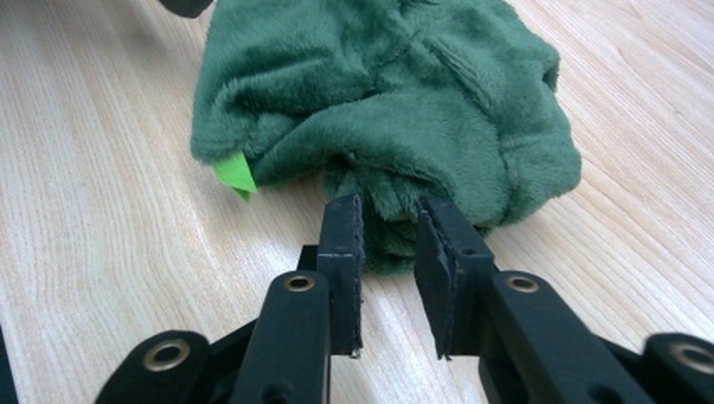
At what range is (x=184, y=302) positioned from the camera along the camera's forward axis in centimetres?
13.5

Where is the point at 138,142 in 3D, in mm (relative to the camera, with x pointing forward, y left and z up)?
(165, 99, 27)

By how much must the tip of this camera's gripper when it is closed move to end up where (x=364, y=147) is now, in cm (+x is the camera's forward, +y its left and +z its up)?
(0.4, 0.6, 2.4)

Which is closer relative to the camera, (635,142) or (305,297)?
(305,297)

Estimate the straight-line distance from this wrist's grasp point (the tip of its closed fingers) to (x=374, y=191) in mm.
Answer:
11

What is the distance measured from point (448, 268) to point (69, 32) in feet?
0.751

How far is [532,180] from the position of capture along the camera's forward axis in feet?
0.416

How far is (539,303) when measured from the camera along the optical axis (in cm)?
6.0

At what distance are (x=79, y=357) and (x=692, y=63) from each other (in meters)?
0.386

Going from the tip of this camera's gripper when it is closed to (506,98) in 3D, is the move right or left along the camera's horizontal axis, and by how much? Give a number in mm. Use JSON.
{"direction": "right", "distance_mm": 45}

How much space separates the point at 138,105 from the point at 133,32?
5.3 centimetres

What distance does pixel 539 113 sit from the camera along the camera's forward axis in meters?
0.129

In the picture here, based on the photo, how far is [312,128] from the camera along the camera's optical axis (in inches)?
4.96

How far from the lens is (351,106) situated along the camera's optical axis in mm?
132

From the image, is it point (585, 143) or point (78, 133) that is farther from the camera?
point (585, 143)

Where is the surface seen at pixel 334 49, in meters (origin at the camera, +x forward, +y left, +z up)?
(0.137, 0.008, 0.057)

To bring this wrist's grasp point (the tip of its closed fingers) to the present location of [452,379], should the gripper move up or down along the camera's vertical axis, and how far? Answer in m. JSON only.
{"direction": "down", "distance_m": 0.059}

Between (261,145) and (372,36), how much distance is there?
0.195 feet

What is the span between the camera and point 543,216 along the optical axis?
0.177 metres

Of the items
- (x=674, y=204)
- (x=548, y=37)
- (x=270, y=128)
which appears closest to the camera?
(x=270, y=128)

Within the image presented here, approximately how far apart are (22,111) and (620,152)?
302mm

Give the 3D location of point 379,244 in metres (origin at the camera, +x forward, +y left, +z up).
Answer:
(0.126, -0.008, -0.015)

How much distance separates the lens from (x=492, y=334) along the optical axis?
2.71 inches

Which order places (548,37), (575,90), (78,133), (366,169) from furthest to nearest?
(548,37) > (575,90) > (78,133) > (366,169)

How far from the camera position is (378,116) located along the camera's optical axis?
0.418ft

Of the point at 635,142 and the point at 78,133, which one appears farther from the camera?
the point at 635,142
